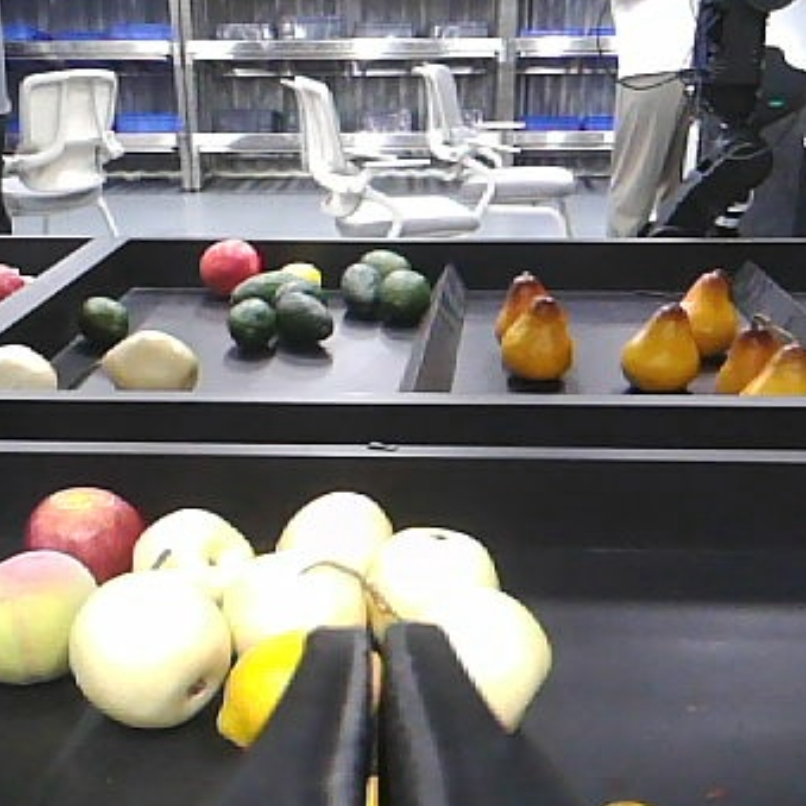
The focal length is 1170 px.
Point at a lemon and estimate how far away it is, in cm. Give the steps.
Position in the image: (260, 678)
Opposite edges: (226, 738), (282, 634)
Span in pixels = √((282 - 226)² + (738 - 634)²) = 118 px
Real span ≈ 5.8 cm
Distance from the camera = focal length × real span / span in pixels = 1170 × 5.8 / 118 = 57.5 cm
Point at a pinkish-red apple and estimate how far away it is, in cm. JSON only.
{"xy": [91, 524], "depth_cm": 75.5}
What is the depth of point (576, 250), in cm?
160.5
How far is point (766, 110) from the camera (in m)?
2.383
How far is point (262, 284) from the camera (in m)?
1.463
